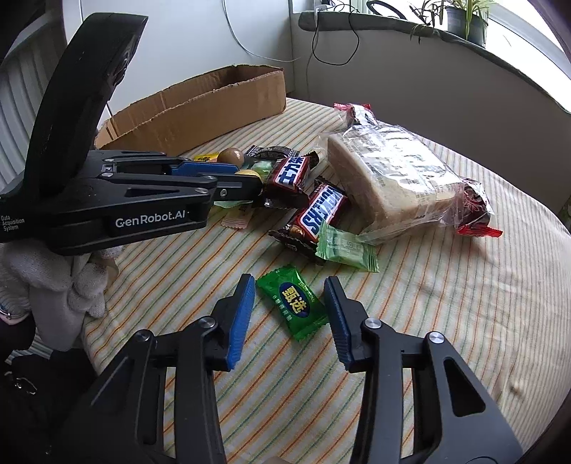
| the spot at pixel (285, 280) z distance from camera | 0.13 m |
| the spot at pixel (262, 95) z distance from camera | 0.24 m |
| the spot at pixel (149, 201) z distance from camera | 0.07 m |
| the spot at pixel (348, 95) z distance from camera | 0.61 m |
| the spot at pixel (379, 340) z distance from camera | 0.06 m |
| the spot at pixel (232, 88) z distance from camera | 0.21 m |
